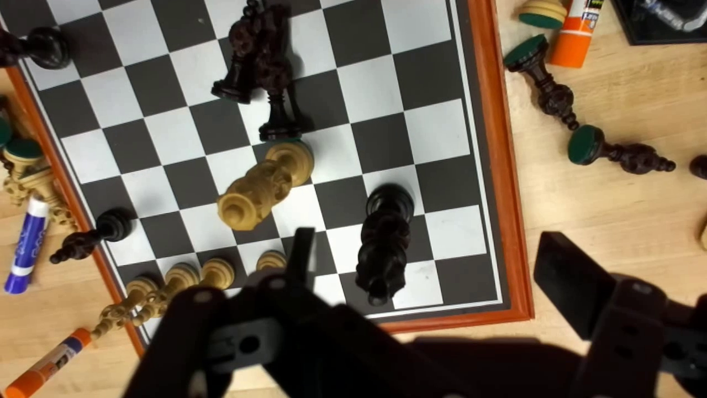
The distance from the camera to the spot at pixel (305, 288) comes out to 114mm.
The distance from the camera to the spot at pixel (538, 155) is 301mm.
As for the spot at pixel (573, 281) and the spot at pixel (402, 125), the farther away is the spot at pixel (402, 125).
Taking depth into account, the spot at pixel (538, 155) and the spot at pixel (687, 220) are 121mm apart.
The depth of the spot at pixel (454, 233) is 312mm.
